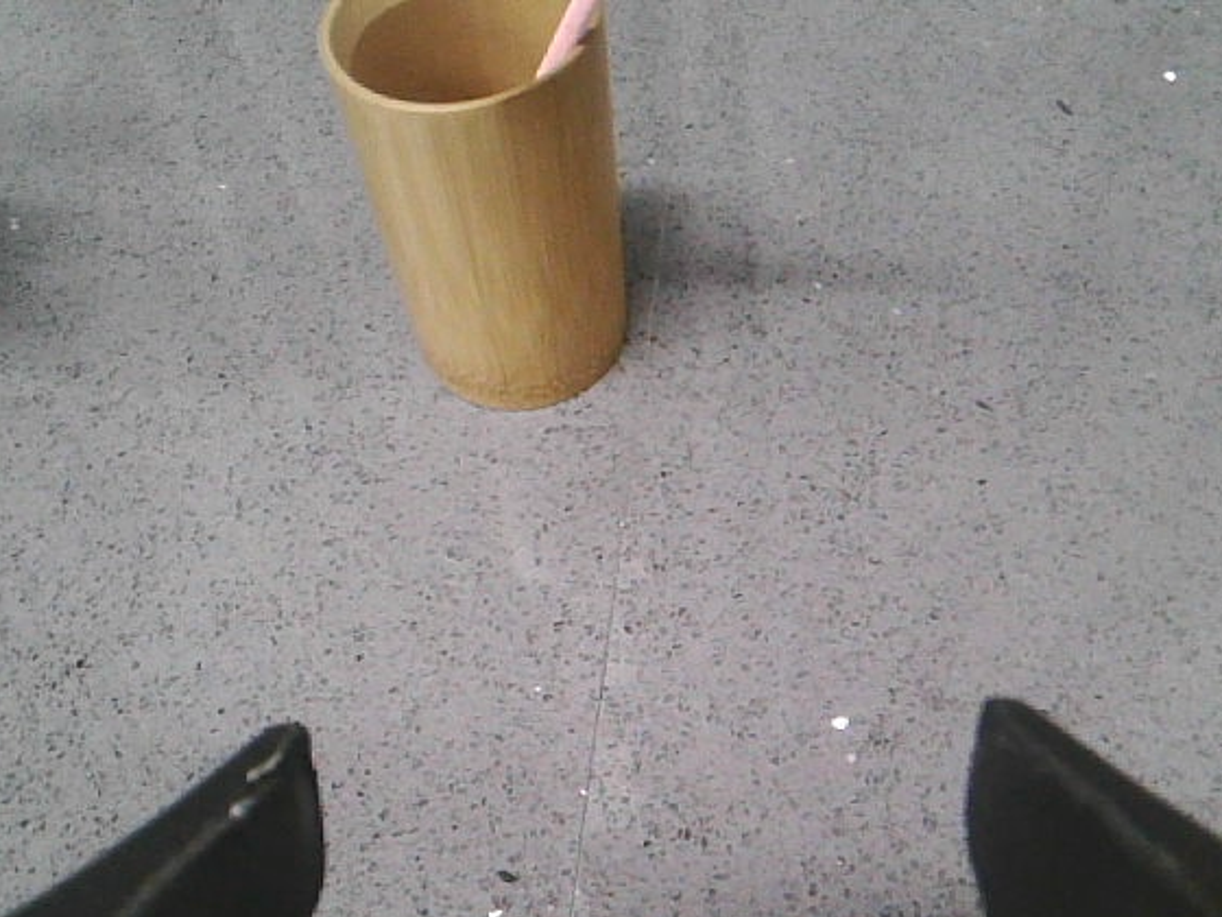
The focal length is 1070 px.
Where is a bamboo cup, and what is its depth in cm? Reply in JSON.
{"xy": [485, 158], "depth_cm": 29.0}
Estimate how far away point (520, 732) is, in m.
0.322
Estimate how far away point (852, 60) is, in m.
0.496
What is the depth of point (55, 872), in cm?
30.6
